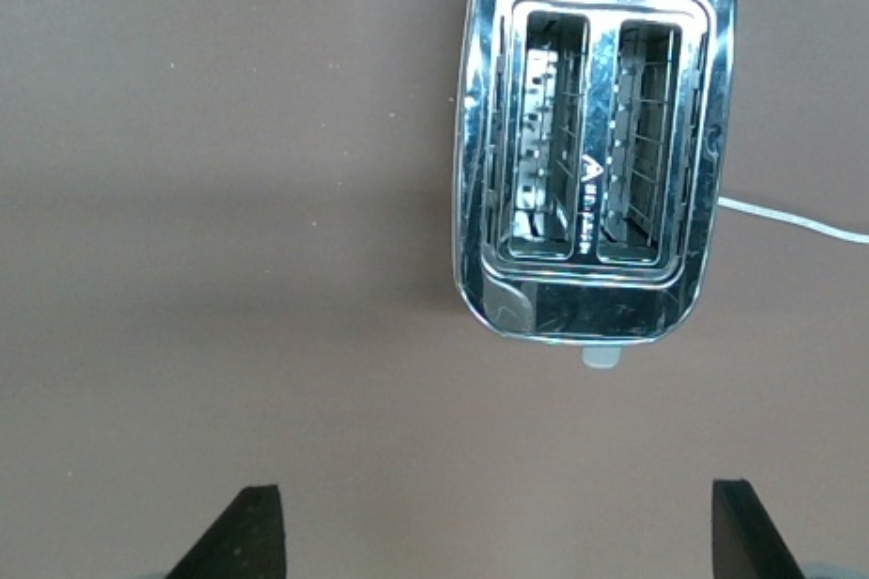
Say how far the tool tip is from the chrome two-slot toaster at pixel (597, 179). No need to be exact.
About 27 cm
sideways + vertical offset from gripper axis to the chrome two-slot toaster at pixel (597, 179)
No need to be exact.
Right: 4 cm / up: 6 cm
